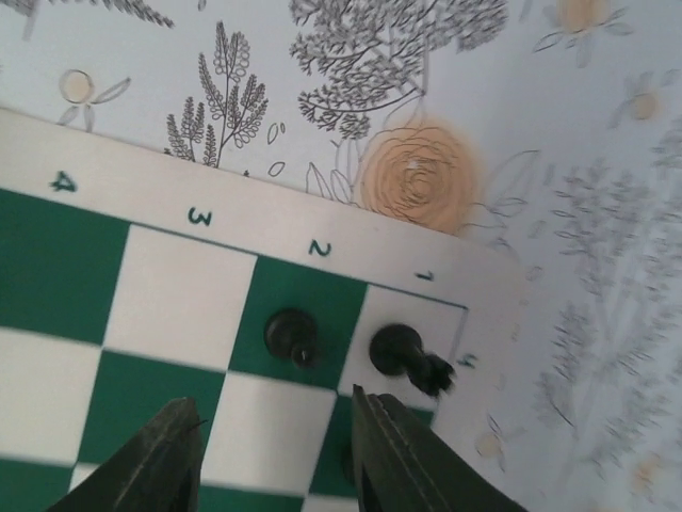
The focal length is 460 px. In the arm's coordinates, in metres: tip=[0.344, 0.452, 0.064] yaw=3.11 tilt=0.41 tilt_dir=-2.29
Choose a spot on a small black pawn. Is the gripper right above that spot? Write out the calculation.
Small black pawn: pixel (399, 357)
Spot straight below the gripper: (247, 353)
Error right in the picture: about 0.044 m
Error up in the picture: about -0.002 m
Picture right, in the arm's axes = (cos(yaw), sin(yaw)) = (cos(3.11), sin(3.11)) = (-1.000, 0.032)
Picture up, in the arm's axes = (-sin(yaw), cos(yaw)) = (-0.032, -1.000)
Move = error right * picture right + error up * picture up = 0.044 * (-1.000, 0.032) + (-0.002) * (-0.032, -1.000) = (-0.044, 0.003) m
Goal = tip + move = (0.344, 0.452) + (-0.044, 0.003) = (0.300, 0.455) m
Length of the move = sqrt((-0.044)^2 + 0.003^2) = 0.044 m
Lined up (within 0.02 m)? 0.044 >= 0.02, so no
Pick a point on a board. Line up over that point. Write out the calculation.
Board: pixel (63, 271)
Spot straight below the gripper: (247, 353)
Error right in the picture: about -0.050 m
Error up in the picture: about 0.027 m
Picture right, in the arm's axes = (cos(yaw), sin(yaw)) = (cos(3.11), sin(3.11)) = (-1.000, 0.032)
Picture up, in the arm's axes = (-sin(yaw), cos(yaw)) = (-0.032, -1.000)
Move = error right * picture right + error up * picture up = -0.050 * (-1.000, 0.032) + 0.027 * (-0.032, -1.000) = (0.049, -0.029) m
Goal = tip + move = (0.344, 0.452) + (0.049, -0.029) = (0.393, 0.423) m
Length of the move = sqrt(0.049^2 + (-0.029)^2) = 0.057 m
Lined up before moving (within 0.02 m)? 0.057 >= 0.02, so no
